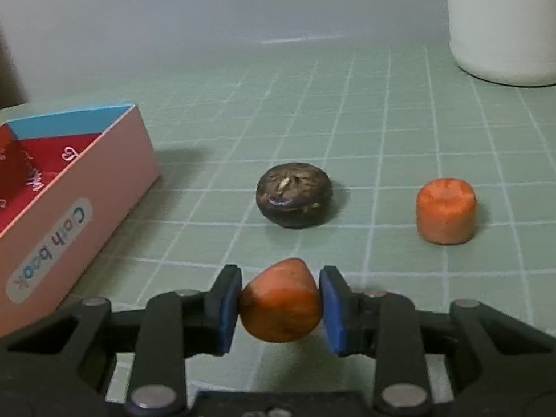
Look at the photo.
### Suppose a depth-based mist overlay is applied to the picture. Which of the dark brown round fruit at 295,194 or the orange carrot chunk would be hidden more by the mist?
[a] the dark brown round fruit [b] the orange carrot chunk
a

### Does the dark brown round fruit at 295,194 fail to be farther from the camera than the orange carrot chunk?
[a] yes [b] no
b

